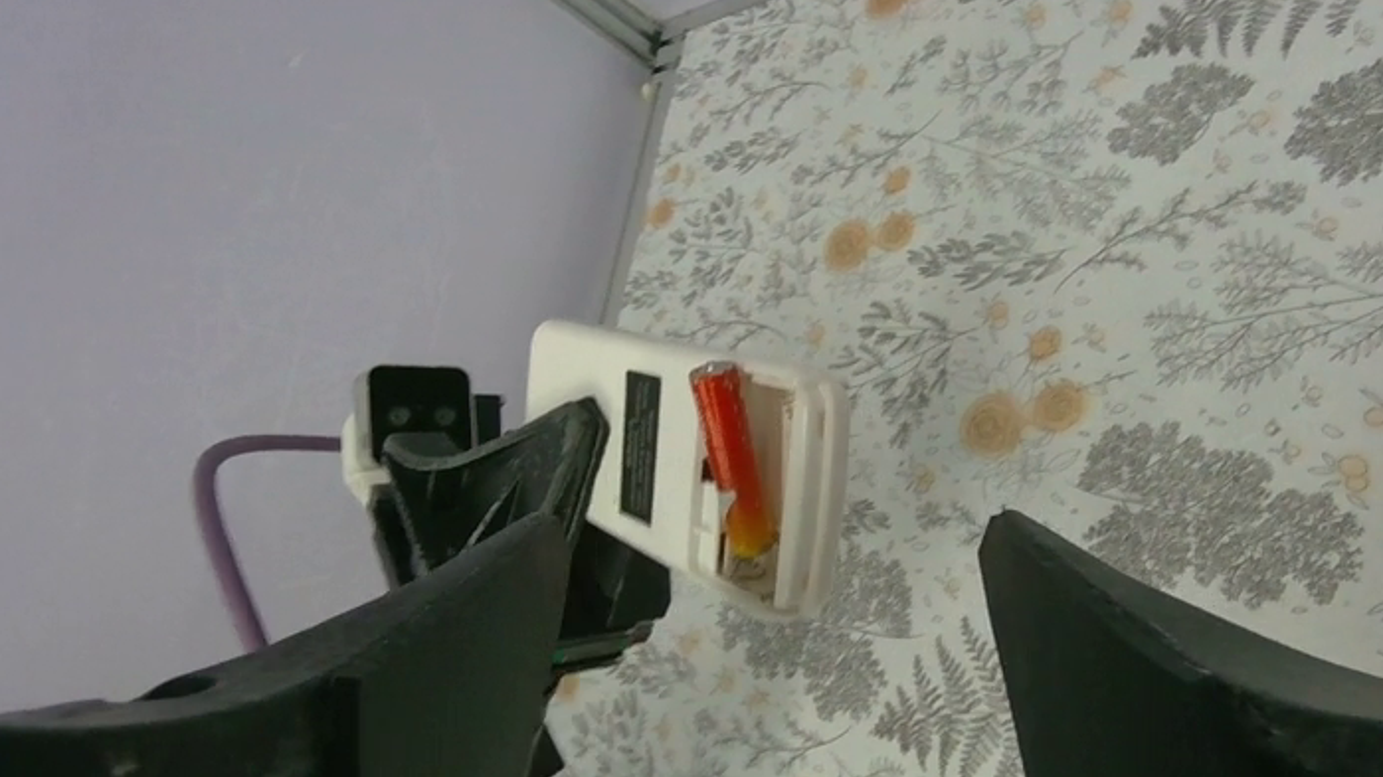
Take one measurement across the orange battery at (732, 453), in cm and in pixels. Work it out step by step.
True size ~ 4.2 cm
Opposite edges: (712, 362), (756, 556)
Size in pixels = sqrt((756 - 712)**2 + (556 - 362)**2) = 199 px
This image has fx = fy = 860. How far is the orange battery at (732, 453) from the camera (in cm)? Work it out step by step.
Distance = focal length * true size / size in pixels = 860 * 4.2 / 199 = 18.2 cm
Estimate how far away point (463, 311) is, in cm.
76.0
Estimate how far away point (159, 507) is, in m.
0.60
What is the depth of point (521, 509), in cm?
24.2
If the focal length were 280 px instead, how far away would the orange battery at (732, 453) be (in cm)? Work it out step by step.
Distance = focal length * true size / size in pixels = 280 * 4.2 / 199 = 5.9 cm
